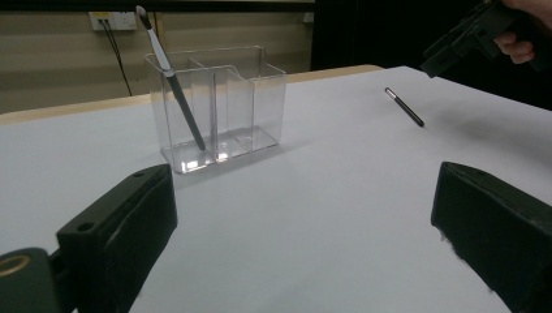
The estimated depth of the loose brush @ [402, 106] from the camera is 46.6 cm.
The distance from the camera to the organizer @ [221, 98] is 26.0 cm.
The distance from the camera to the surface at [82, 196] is 24.2 cm.
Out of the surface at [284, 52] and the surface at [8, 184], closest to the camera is the surface at [8, 184].
